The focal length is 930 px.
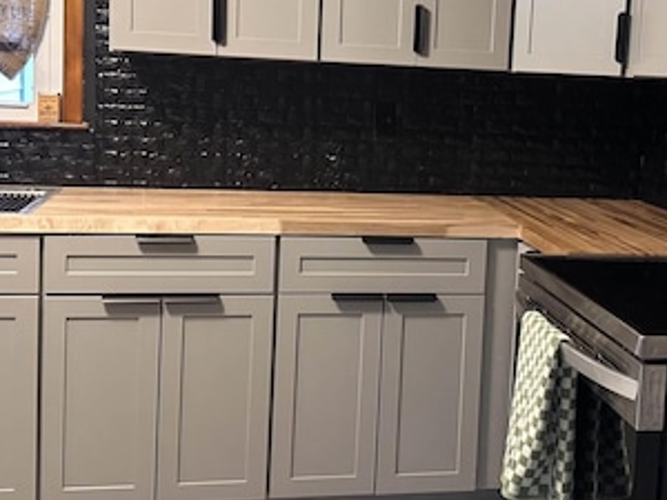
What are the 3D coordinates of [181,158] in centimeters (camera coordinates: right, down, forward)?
(-50, -31, 315)

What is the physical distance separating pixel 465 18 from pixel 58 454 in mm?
1723

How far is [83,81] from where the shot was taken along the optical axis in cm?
310

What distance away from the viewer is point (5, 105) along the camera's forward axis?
312 cm

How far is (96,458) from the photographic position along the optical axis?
2703mm

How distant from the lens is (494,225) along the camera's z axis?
266cm

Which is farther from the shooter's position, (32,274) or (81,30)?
(81,30)

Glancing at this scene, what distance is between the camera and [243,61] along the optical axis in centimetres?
309

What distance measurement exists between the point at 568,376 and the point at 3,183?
202 centimetres

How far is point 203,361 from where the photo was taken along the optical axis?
268 cm

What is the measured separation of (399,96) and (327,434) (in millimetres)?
1156

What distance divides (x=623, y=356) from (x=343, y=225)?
3.70 feet

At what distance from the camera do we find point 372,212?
9.26 feet

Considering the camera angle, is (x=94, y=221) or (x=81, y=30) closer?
(x=94, y=221)

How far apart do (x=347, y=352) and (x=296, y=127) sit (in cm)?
85

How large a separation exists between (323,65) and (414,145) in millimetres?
417

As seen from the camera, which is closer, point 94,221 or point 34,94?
point 94,221

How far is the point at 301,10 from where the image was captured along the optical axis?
9.20 feet

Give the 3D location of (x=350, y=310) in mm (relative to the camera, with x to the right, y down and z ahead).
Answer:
(52, 167, 2692)

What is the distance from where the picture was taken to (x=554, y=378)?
1.87 m

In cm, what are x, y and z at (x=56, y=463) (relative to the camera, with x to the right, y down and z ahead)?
(-74, 57, 270)
